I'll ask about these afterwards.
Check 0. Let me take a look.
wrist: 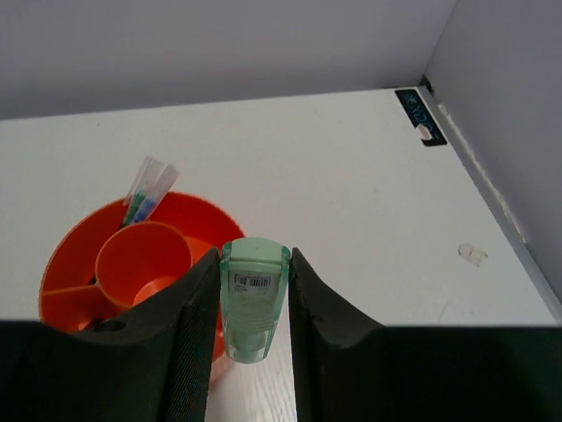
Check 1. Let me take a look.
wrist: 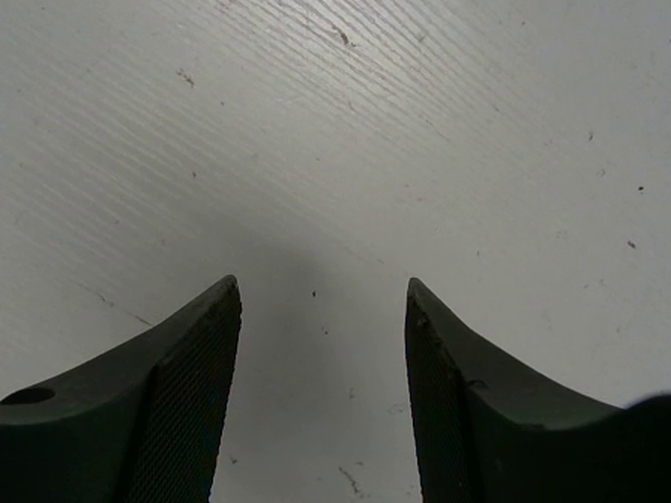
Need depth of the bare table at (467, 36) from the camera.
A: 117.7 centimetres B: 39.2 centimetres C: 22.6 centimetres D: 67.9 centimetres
C
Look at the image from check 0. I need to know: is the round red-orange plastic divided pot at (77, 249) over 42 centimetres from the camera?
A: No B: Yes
A
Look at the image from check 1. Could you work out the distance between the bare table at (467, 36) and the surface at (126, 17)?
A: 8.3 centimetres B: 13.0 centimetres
B
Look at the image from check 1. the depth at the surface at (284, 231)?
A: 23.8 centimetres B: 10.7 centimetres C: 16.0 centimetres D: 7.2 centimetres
A
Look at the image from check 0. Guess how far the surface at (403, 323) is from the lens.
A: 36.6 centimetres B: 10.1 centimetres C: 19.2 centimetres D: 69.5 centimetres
A
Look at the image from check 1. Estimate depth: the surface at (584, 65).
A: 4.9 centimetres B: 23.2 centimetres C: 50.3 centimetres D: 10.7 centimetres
B
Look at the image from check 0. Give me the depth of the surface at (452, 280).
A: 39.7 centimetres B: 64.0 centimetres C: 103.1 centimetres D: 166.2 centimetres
A
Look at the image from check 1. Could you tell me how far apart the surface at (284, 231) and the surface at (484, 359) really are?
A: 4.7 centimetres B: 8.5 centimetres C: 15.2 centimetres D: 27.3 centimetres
C
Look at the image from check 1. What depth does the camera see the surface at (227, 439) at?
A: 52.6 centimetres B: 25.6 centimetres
B
